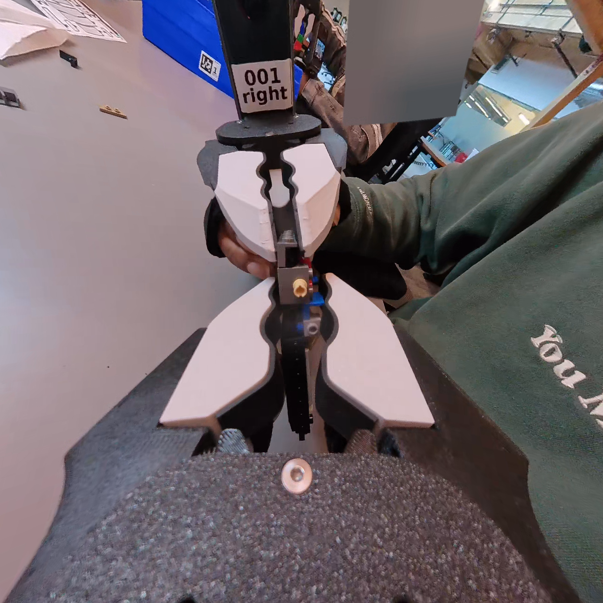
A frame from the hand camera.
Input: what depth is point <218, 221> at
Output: 15.4 centimetres.
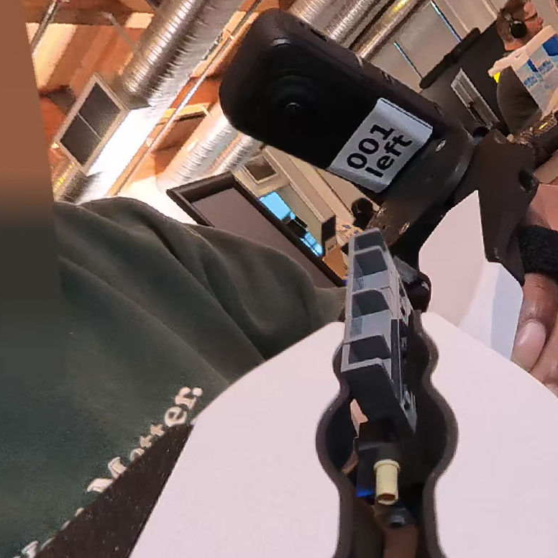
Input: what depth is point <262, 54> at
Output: 21.9 centimetres.
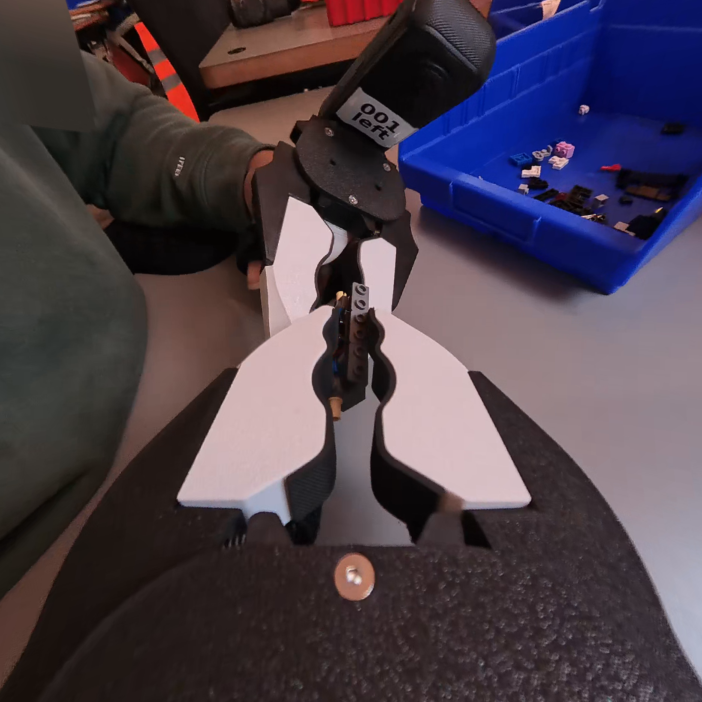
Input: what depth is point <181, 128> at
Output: 31.2 centimetres.
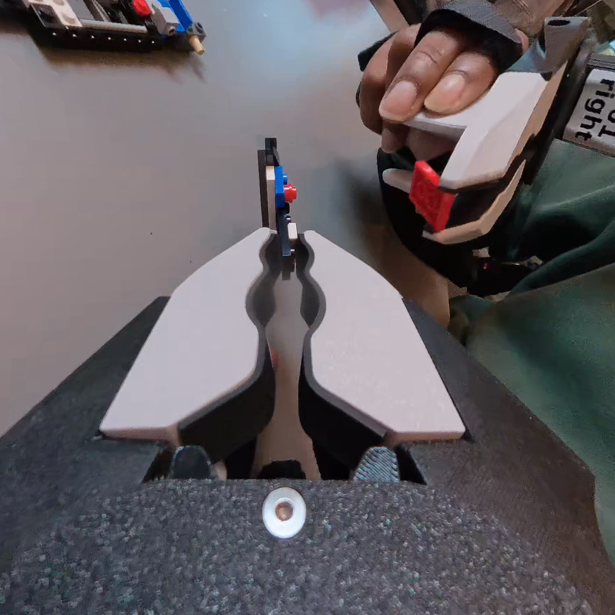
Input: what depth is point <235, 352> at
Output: 7.9 centimetres.
